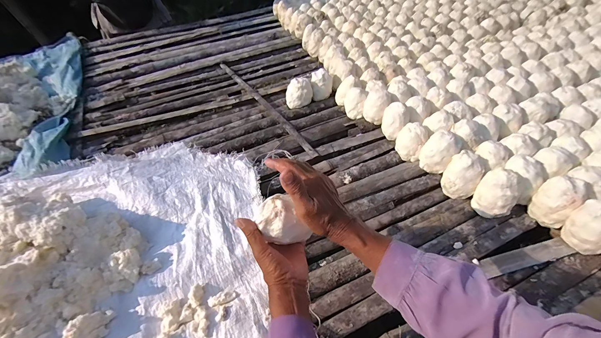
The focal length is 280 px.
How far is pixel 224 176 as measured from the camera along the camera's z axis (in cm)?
74.9

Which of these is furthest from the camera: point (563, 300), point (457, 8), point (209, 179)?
point (457, 8)

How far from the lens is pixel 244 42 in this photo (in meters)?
1.275

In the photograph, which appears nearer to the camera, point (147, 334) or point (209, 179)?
point (147, 334)

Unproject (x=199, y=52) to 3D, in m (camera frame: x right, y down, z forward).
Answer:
(-0.454, -0.522, 1.233)

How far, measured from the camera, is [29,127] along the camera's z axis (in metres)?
0.885

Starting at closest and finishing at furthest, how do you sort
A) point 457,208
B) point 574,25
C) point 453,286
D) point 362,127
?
point 453,286 → point 457,208 → point 362,127 → point 574,25

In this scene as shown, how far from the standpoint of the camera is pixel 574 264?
21.35 inches

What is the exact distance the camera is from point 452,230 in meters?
0.620

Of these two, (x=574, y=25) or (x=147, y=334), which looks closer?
(x=147, y=334)

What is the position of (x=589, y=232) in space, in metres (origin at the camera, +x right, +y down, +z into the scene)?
(0.542, 0.120, 0.517)

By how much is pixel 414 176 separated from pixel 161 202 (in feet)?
2.129

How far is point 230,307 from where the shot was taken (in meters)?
0.543

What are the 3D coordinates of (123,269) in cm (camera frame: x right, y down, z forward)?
(-36.5, 20.7, 56.9)

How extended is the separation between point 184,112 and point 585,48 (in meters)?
1.352

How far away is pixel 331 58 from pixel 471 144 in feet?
1.913

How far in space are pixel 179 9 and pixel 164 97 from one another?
171.1 centimetres

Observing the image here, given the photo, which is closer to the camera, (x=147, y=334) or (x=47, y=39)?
(x=147, y=334)

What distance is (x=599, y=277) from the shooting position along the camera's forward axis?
0.515 metres

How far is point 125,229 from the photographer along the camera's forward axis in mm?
643

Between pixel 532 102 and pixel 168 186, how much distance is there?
98.4 centimetres

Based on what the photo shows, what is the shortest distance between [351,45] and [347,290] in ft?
2.895

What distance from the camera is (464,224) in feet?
2.067
